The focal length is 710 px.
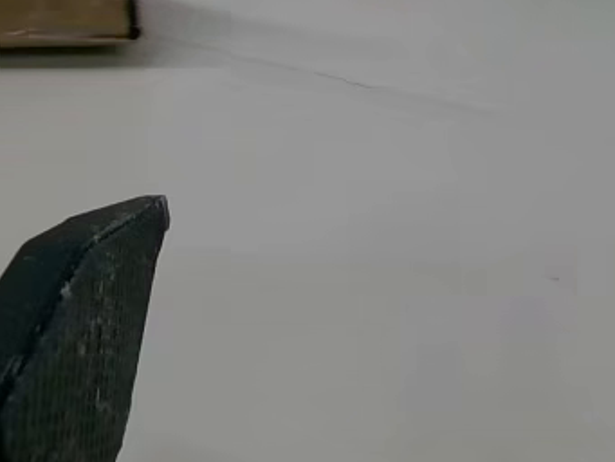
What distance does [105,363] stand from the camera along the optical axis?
0.271 feet

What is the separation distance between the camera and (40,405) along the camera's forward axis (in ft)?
0.220

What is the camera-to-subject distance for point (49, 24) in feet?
0.939

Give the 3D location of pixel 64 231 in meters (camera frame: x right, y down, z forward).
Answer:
(-0.028, 0.000, 0.083)

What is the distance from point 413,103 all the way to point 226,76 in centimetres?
8.4

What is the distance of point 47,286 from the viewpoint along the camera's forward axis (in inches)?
2.84

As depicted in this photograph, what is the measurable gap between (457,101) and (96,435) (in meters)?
0.264

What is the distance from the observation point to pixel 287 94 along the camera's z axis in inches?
11.97

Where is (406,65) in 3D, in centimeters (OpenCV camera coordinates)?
(4.9, -8.1, 34.1)

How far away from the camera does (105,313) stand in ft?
0.269

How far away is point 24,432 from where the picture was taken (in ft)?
0.212

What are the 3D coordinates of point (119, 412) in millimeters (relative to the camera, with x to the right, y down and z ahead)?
(-22, 21, 87)

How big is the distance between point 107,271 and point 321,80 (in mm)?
250

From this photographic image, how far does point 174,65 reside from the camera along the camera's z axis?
1.032 feet

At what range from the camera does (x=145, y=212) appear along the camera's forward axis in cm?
9.6
